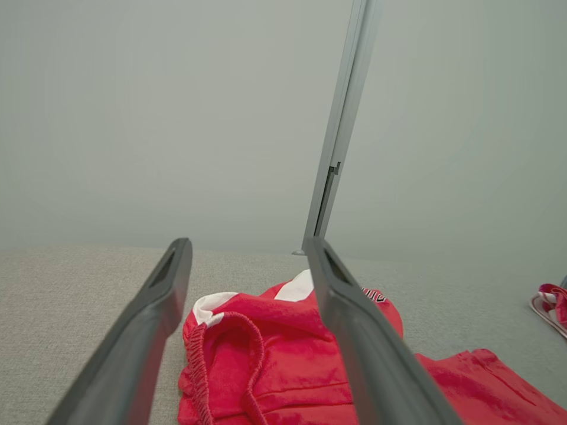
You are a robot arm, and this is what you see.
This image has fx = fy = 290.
Give the depth of point (225, 79) relative to the camera. (Unit: inches)
The estimated depth of point (225, 79) from the camera is 25.7 inches.
Give the depth of point (76, 309) relative to the camera. (Unit: inches)
The estimated depth of point (76, 309) from the camera is 11.8 inches.
Give the depth of point (320, 207) relative to the camera. (Unit: inches)
The estimated depth of point (320, 207) from the camera is 32.7 inches.
